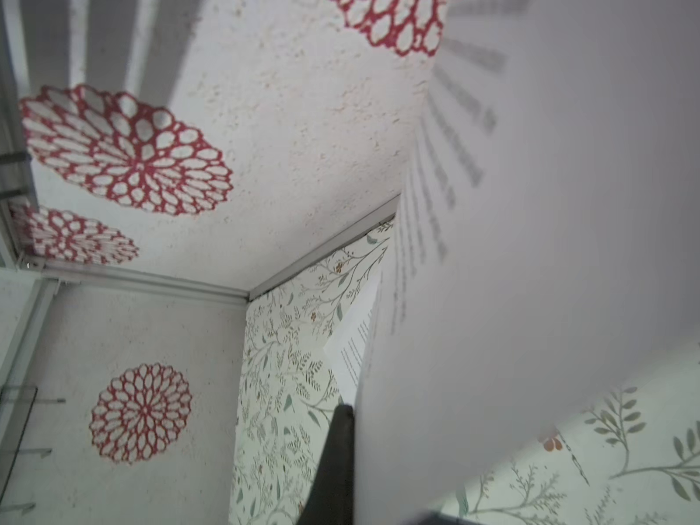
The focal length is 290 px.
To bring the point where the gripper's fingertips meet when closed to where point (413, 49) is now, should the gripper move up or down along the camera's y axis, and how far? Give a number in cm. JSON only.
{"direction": "up", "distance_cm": 22.3}

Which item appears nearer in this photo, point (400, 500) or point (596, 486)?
point (400, 500)

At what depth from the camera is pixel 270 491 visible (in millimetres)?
490

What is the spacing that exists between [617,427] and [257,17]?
375mm

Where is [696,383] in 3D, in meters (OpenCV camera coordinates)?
(0.201, 0.065, 0.167)

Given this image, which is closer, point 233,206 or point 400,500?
point 400,500

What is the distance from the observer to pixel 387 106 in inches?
11.87

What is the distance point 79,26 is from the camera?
0.746 ft

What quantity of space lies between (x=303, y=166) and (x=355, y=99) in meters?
0.11

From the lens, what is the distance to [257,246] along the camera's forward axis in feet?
1.84

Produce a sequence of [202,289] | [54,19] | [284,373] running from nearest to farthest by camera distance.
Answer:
[54,19] → [284,373] → [202,289]

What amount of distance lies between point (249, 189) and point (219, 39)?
0.19 meters

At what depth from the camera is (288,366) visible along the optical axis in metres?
0.53

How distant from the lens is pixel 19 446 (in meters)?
0.50

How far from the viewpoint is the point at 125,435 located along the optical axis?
1.919 ft

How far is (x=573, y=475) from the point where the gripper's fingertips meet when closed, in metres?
0.21

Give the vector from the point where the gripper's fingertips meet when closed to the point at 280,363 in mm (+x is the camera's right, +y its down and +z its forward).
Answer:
(-129, 125, 453)

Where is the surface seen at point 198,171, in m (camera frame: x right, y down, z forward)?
(-0.193, -0.109, 0.376)

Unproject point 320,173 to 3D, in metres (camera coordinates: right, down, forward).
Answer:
(-0.039, -0.111, 0.389)

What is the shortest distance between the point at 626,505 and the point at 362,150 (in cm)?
35.5

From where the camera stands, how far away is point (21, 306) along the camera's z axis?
533 millimetres

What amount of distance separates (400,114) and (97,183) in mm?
396

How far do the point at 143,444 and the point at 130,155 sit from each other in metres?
0.54

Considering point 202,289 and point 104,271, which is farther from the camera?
point 202,289

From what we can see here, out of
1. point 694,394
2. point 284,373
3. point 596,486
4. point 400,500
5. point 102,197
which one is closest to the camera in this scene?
point 400,500

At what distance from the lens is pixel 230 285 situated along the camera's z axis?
738 mm

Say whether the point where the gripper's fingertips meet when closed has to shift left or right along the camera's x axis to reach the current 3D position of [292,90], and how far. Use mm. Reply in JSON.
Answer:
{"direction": "left", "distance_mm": 56}
